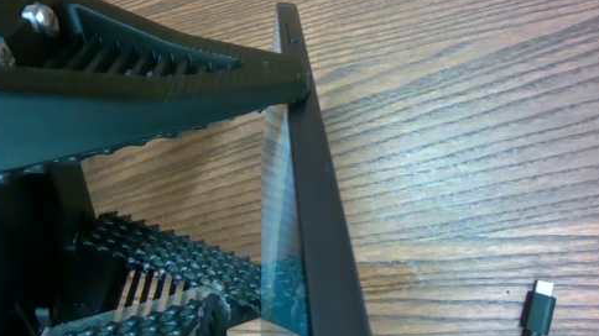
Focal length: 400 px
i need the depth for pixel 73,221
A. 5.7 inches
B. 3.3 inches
A. 5.7 inches
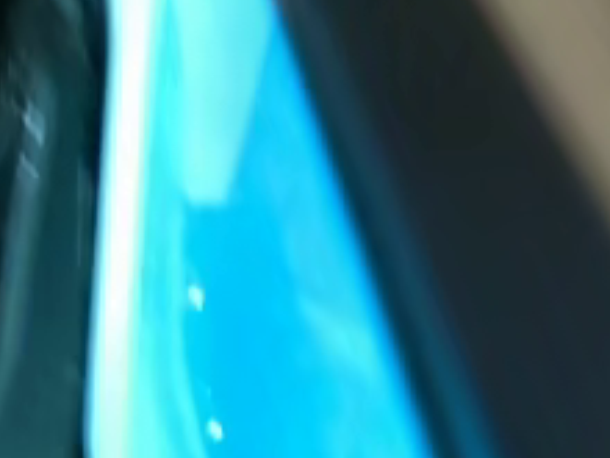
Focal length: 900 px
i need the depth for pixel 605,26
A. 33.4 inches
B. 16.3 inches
A. 33.4 inches
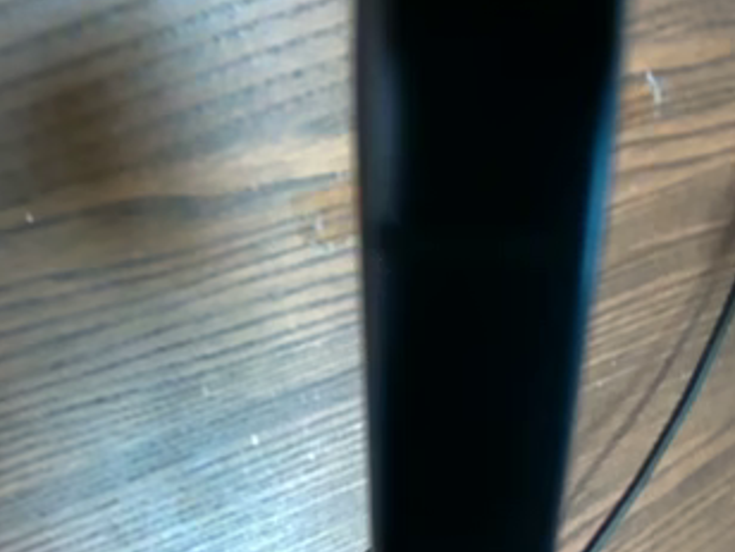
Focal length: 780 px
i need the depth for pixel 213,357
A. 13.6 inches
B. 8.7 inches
B. 8.7 inches
